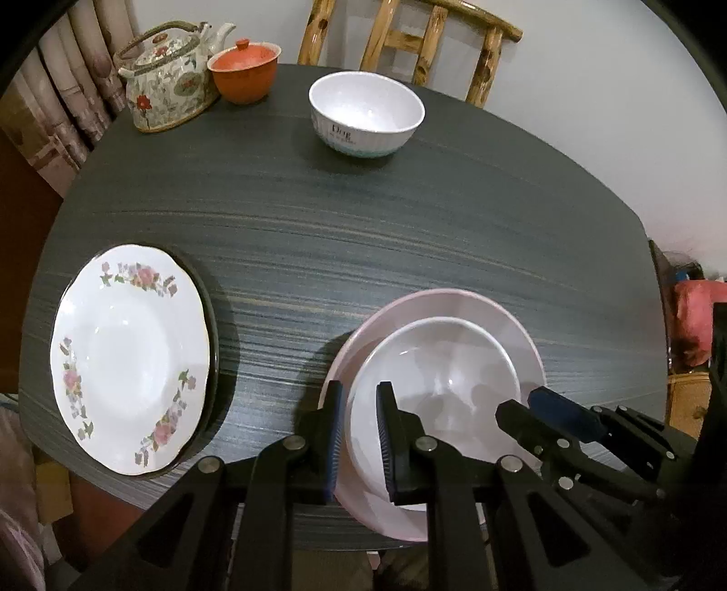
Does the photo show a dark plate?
yes
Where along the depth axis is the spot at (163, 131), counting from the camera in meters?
Its depth is about 0.233 metres.
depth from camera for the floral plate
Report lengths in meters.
About 0.168 metres.
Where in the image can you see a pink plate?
(482, 309)
